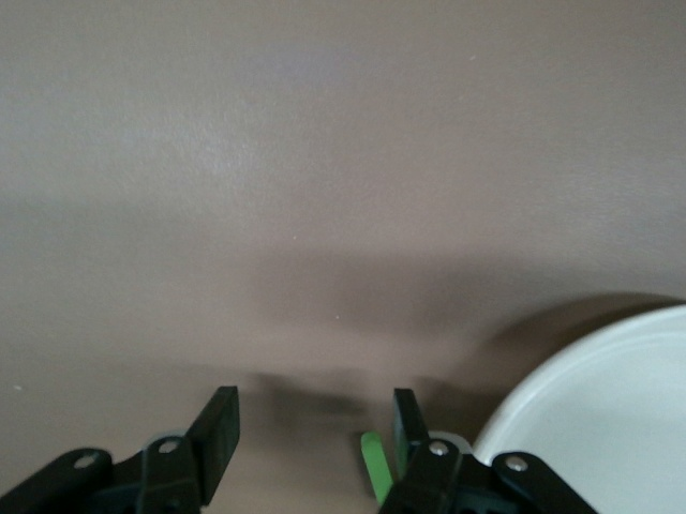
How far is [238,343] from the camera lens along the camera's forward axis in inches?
6.83

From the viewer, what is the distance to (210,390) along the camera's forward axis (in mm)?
176

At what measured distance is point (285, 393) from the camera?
17.5 centimetres

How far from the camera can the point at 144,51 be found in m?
0.163

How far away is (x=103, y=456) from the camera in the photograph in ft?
0.357

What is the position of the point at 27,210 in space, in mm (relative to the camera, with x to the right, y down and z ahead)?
(-131, -20, 169)

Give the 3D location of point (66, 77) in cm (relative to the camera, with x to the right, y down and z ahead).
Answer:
(-11.1, -7.2, 16.4)

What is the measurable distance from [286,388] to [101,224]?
0.102 meters

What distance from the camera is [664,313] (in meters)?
0.145

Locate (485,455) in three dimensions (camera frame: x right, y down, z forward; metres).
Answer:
(0.050, 0.071, 0.149)

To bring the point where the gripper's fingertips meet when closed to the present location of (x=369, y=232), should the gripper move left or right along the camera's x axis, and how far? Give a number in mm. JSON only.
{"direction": "right", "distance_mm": 20}

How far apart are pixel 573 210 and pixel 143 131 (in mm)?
177

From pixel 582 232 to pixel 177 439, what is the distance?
165 mm

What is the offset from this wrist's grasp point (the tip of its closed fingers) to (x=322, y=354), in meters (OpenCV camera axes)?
(0.001, -0.019, 0.010)

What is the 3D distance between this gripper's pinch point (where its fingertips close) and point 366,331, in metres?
0.036

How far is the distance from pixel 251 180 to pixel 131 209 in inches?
2.01

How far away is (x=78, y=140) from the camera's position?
0.166 meters

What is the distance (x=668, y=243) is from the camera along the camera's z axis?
0.167m

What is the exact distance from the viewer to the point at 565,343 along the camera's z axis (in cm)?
17.2

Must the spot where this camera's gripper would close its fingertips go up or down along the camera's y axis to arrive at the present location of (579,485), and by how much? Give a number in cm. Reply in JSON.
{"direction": "down", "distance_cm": 3.5}

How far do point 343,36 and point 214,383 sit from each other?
0.151 meters

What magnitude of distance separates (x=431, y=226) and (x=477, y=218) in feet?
0.062
